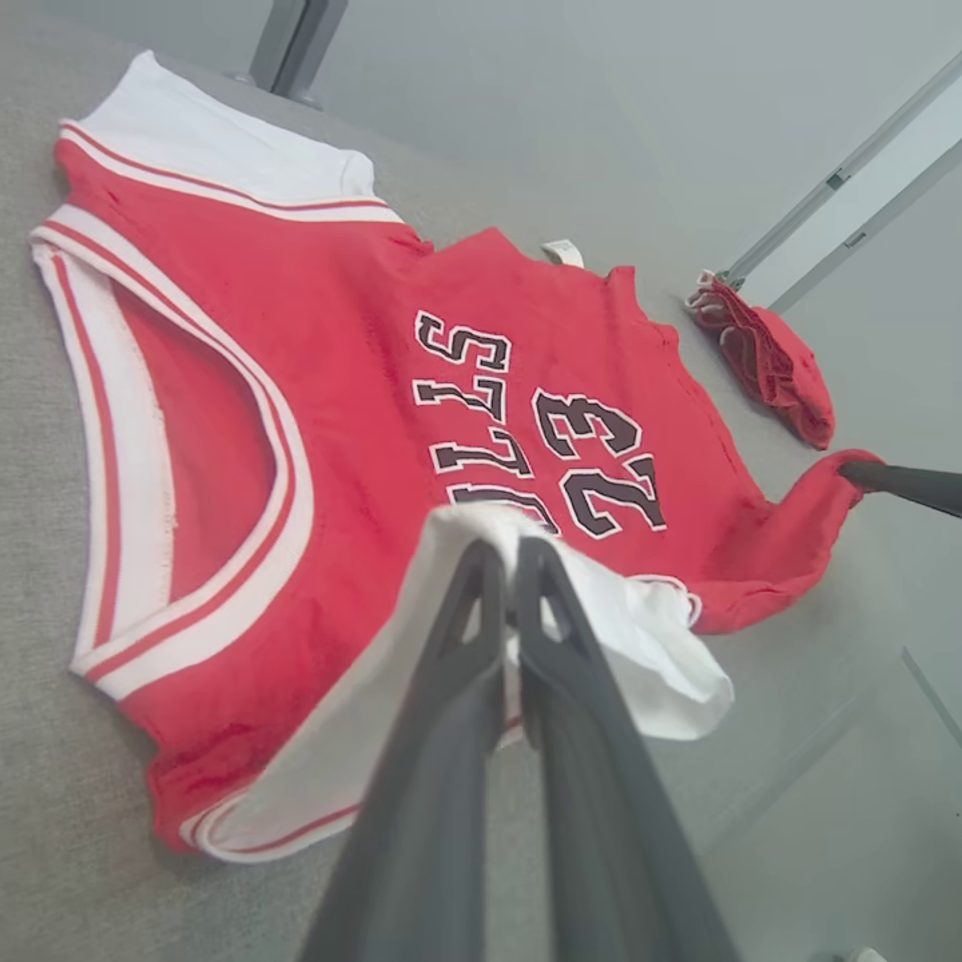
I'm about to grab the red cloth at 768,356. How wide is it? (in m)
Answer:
0.060 metres
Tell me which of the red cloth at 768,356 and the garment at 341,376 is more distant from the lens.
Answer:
the red cloth
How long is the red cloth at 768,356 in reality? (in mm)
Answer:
185 millimetres
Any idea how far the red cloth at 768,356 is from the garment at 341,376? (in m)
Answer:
0.419 metres
